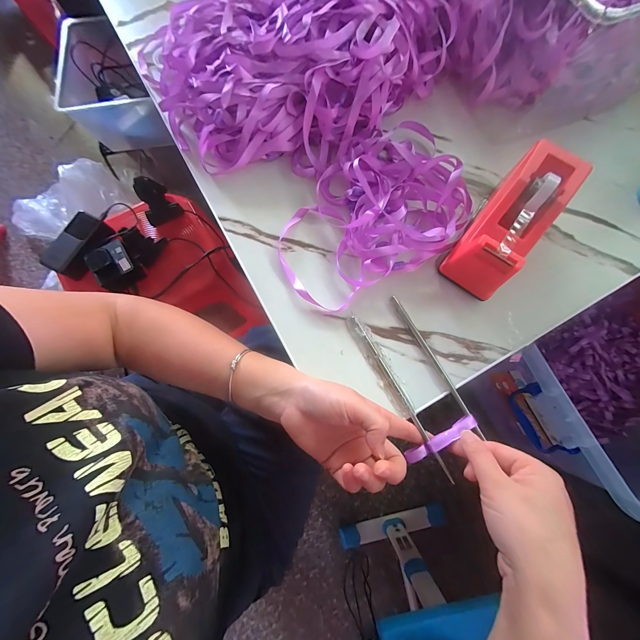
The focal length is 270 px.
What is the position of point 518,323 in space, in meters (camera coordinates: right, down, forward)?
(0.216, 0.004, 0.298)

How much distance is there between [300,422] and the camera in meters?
0.240

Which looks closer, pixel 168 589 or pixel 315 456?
pixel 168 589

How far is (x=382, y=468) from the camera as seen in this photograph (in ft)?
0.684

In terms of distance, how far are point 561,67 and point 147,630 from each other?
1.988ft

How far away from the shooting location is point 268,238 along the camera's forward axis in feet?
1.044

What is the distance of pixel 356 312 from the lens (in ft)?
0.974

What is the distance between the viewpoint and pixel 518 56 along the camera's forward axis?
0.328 meters

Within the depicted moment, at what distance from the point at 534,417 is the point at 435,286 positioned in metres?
0.358

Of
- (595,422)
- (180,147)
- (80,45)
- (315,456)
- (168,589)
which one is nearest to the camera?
(168,589)

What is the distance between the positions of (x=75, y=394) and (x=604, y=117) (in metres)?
0.650

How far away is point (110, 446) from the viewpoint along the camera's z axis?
0.580 feet

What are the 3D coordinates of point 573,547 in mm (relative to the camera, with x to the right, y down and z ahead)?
(155, 139, 168)

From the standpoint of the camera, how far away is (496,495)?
0.653 feet

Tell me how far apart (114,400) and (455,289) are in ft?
1.093

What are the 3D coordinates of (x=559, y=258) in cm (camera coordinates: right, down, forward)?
(27.4, -7.0, 31.5)

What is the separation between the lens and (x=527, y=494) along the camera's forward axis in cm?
19.2

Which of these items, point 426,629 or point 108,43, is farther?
point 108,43

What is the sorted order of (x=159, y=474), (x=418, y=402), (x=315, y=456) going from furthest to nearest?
(x=418, y=402) > (x=315, y=456) > (x=159, y=474)

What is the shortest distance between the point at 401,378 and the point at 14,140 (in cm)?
174.7

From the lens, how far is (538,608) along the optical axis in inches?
6.11

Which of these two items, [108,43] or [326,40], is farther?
[108,43]

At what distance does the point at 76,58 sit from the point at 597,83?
112.6 centimetres
